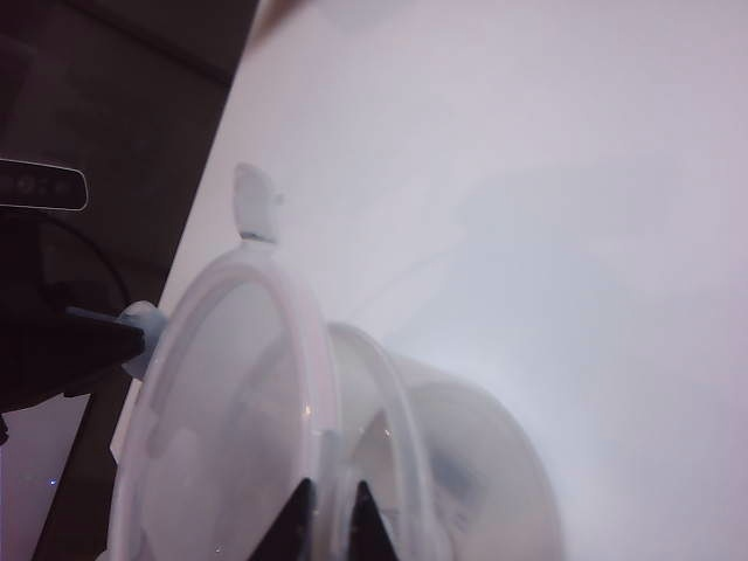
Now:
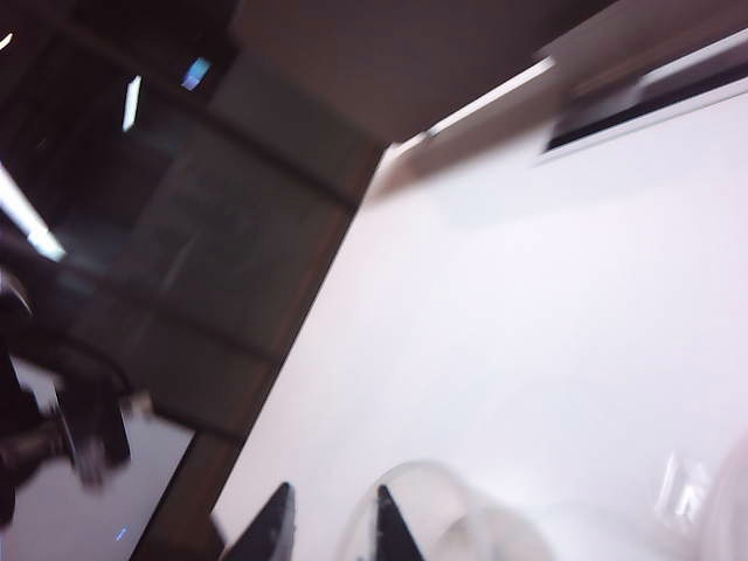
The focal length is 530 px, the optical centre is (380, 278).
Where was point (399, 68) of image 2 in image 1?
out of view
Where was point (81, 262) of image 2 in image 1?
out of view
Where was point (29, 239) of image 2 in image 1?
out of view
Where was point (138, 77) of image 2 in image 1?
out of view
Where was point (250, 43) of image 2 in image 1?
out of view
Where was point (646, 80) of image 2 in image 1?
out of view
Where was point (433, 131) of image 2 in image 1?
out of view
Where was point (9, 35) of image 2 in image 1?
out of view
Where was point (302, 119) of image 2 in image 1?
out of view
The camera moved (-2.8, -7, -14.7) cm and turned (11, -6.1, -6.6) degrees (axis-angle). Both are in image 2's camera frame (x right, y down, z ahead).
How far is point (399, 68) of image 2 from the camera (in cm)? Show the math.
Same point in image 1: out of view, so can't triangulate
Depth by eye ~ 72.5 cm
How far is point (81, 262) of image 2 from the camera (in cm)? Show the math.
Same point in image 1: out of view, so can't triangulate
Depth by eye ~ 252.1 cm
